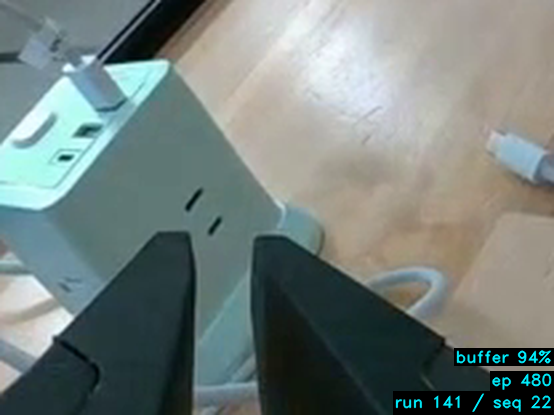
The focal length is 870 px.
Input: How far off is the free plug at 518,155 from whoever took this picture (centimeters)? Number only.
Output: 27.9
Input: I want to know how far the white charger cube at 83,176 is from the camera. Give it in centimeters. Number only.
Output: 24.8
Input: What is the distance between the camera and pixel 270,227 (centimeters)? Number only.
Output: 29.9
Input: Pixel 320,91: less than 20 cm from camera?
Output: no
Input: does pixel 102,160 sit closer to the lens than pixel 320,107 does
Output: yes
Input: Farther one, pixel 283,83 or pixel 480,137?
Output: pixel 283,83
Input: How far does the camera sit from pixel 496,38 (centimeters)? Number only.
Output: 34.3
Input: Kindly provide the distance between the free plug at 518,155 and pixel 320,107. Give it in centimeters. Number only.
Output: 11.3
